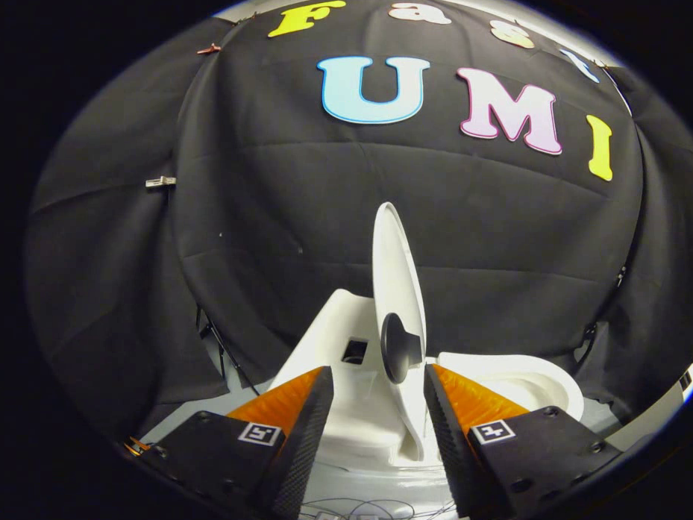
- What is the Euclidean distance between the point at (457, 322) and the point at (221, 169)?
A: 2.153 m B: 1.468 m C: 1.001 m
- C
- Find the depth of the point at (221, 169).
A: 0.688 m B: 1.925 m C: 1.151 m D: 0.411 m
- A
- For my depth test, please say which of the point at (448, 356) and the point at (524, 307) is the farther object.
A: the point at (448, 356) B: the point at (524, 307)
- B
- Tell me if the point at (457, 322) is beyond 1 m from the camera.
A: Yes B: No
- B
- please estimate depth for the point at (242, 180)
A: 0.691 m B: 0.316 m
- A
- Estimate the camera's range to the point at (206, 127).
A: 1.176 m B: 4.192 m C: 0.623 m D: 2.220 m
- C
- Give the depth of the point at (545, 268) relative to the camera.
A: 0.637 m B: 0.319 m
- A
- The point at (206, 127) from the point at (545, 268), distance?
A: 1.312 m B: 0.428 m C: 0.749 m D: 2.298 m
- A
